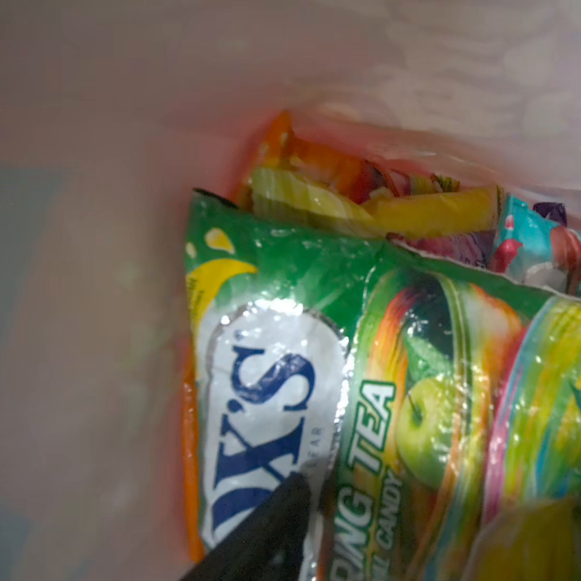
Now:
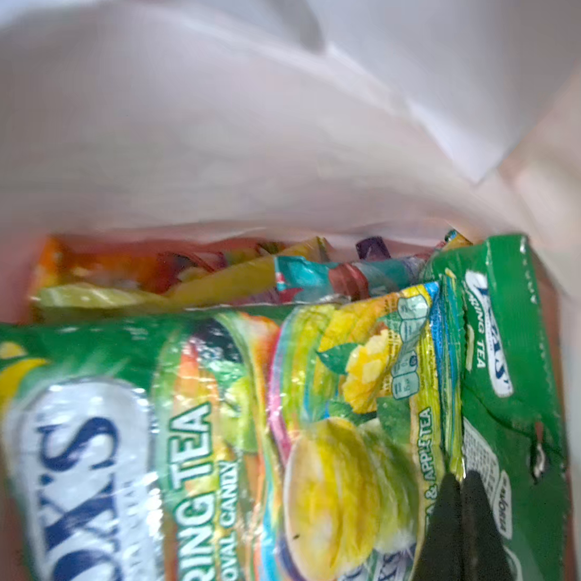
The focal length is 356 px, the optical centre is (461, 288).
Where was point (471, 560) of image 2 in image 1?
on the gripper
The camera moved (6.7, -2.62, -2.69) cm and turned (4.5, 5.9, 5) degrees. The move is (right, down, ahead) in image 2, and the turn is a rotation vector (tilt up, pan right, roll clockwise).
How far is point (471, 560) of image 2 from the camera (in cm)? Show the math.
Same point in image 1: it moves with the camera, so can't triangulate
Depth by eye ≈ 6.5 cm
